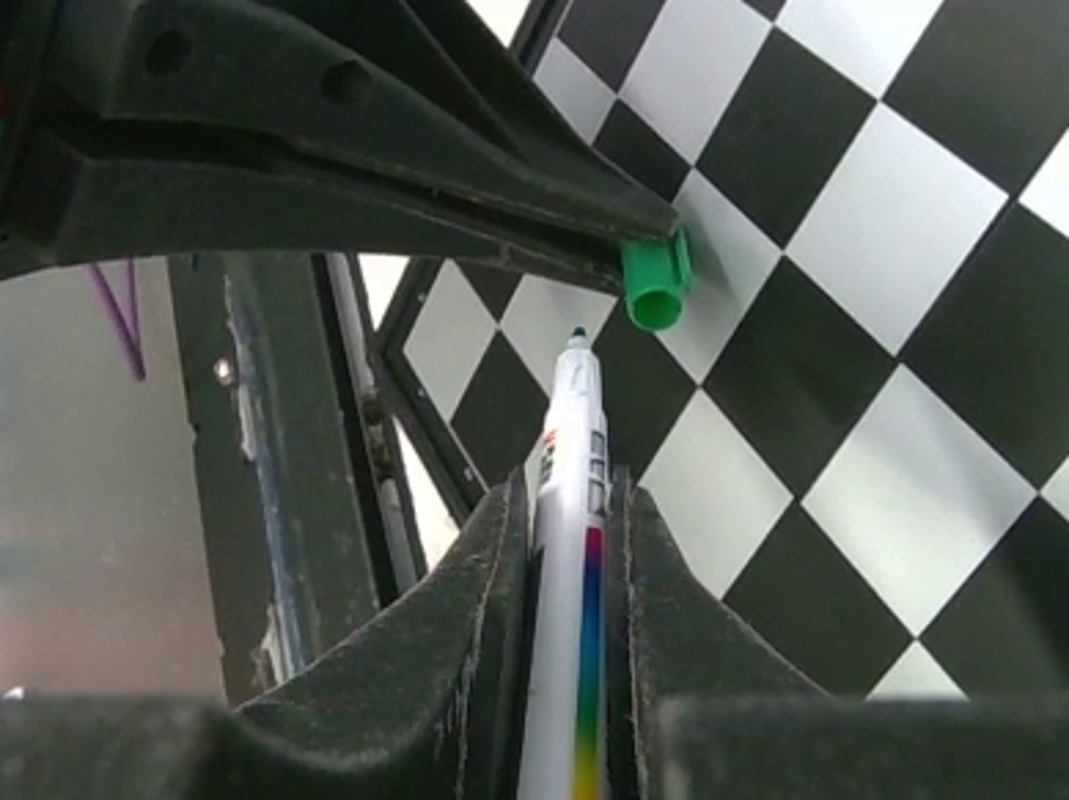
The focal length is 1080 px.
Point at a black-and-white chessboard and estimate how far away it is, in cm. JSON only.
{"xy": [1042, 45], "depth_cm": 18.5}
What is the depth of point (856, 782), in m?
0.04
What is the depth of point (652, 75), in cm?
25.9
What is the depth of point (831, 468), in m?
0.21
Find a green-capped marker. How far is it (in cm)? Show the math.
Location: (658, 268)
Endpoints: (624, 287), (690, 277)
Apparent size = √((690 - 624)² + (287 - 277)²) = 67 px
Real size ≈ 1.4 cm
Distance = focal length × real size / apparent size = 1080 × 1.4 / 67 = 22.6 cm
